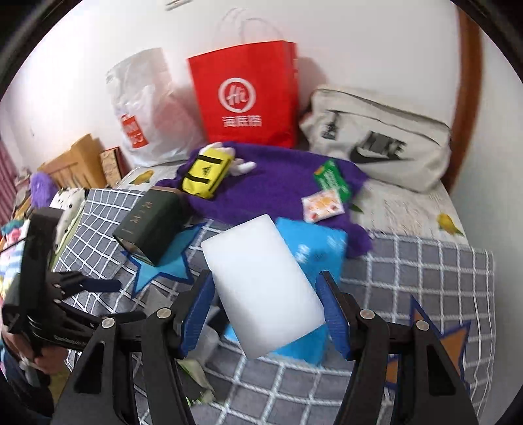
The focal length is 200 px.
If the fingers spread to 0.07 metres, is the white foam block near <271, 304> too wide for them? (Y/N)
N

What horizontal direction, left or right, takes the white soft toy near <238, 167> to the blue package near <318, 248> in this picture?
right

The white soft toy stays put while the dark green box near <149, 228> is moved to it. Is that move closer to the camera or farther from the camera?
farther

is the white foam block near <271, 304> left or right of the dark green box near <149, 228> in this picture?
right

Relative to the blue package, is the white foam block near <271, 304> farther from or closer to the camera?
closer

